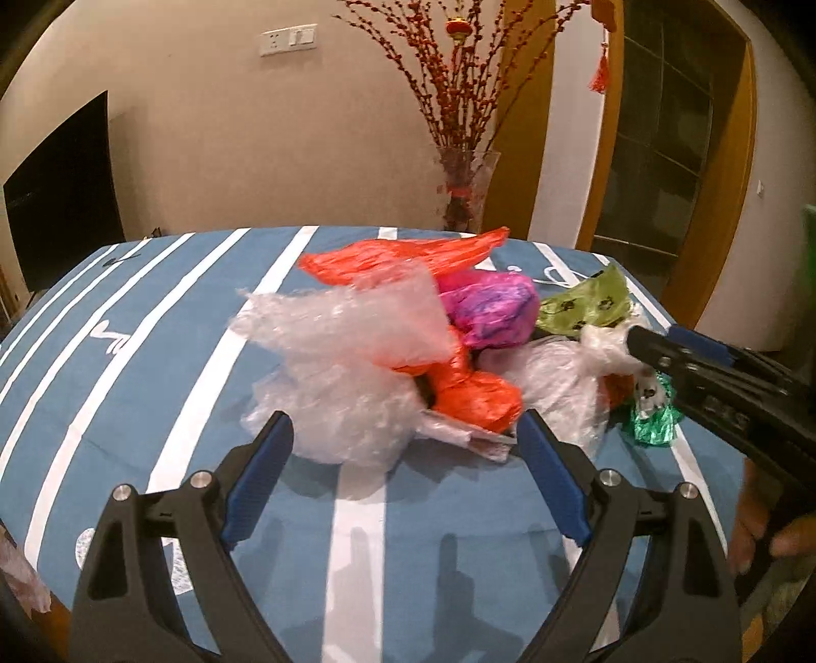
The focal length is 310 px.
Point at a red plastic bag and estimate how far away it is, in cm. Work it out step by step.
Pixel: (335, 268)
Opposite edges: (300, 267), (491, 249)
Size in the image = sqrt((491 - 300)**2 + (267 - 249)**2) = 192 px
Actual size ~ 16.2 cm
Distance = focal length * actual size / size in the image = 310 * 16.2 / 192 = 26.2 cm
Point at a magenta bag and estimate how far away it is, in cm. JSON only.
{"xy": [494, 307], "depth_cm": 20.1}
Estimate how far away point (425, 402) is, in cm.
20.3
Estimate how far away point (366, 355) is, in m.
0.162
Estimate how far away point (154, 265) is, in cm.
38.8
